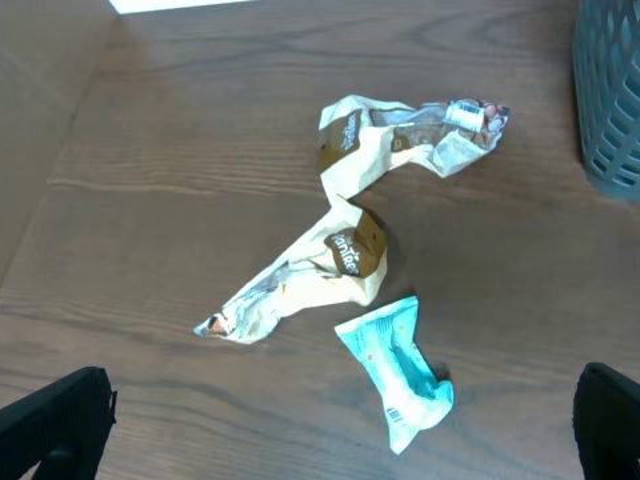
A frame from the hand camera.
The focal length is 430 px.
How far back from the lens is the point at column 592, row 182, in inches? Answer in JSON.
Answer:
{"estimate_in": 17.4}
what is distance of the point at column 46, row 276 to the camera
Measure in inches. Answer in JSON.
Answer:
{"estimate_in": 22.7}
From the camera, how far is the point at column 391, row 416, in inches? Answer in JSON.
Answer:
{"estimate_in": 14.8}
The point at column 427, row 328 — depth, in inches? Answer in JSON.
Answer:
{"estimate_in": 17.1}
